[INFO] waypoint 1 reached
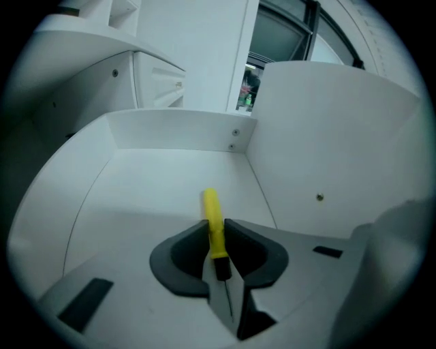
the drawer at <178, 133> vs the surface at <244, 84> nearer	The drawer at <178, 133>
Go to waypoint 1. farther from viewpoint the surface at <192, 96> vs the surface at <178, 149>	The surface at <192, 96>
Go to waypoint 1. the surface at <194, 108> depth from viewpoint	91.3 centimetres
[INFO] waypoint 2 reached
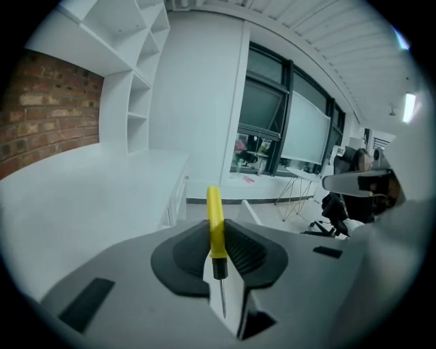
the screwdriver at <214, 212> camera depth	11.4 centimetres
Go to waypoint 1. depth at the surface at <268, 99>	14.0 centimetres
